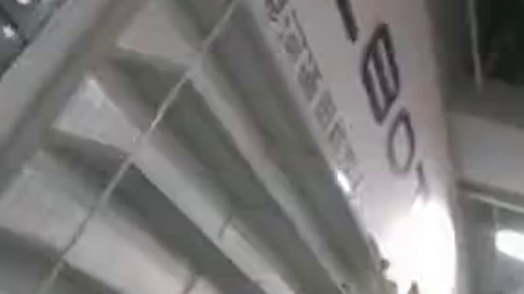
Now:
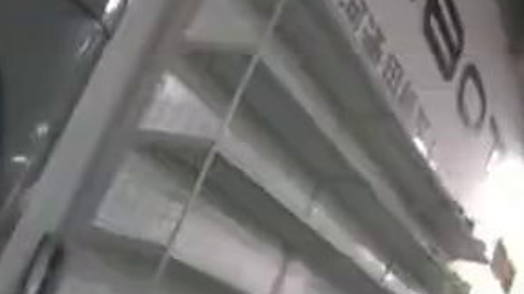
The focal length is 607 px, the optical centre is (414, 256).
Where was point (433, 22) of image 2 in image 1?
[371, 66]
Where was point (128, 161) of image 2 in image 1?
[35, 159]
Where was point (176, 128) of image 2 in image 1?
[91, 133]
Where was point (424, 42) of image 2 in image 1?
[360, 84]
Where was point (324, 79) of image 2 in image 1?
[254, 106]
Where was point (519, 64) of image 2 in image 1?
[450, 118]
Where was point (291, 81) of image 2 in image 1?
[220, 102]
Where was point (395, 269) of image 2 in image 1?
out of view
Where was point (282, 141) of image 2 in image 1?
[203, 160]
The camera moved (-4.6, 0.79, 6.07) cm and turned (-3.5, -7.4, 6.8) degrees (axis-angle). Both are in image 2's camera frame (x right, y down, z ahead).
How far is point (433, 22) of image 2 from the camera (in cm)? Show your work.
Same point in image 1: (371, 66)
Lens distortion: small
Corrected for the turn = (371, 66) rotated by (3.5, 7.4, -6.8) degrees = (424, 27)
Shift in x = 424 - 433 = -9 px, too small to triangulate
Depth by eye: about 329.5 cm
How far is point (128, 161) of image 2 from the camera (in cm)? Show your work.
Same point in image 1: (35, 159)
Lens distortion: small
Corrected for the turn = (35, 159) rotated by (3.5, 7.4, -6.8) degrees = (123, 167)
Shift in y = 167 - 161 = 6 px, too small to triangulate
Depth by eye: about 175.5 cm
